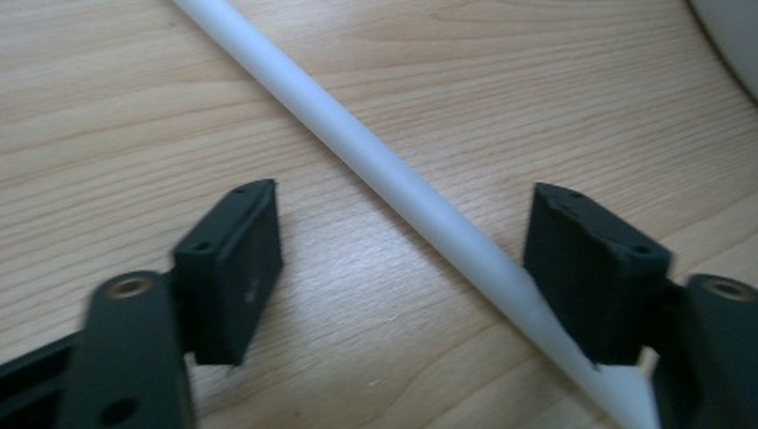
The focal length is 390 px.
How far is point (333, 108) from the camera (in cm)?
11.2
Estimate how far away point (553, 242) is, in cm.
8.0
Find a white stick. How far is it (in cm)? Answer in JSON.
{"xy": [617, 386], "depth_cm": 7.9}
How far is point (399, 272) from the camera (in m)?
0.106
